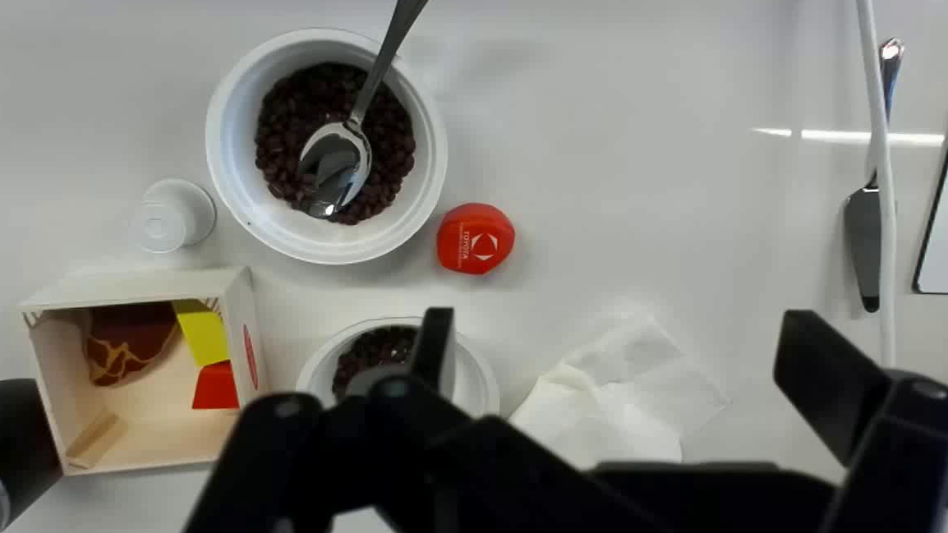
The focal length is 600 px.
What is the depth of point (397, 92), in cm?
42.0
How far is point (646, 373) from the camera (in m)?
0.54
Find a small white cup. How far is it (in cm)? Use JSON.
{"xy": [172, 223], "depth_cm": 40.8}
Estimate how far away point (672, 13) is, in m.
0.45
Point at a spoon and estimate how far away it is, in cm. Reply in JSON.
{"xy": [337, 149], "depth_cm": 40.1}
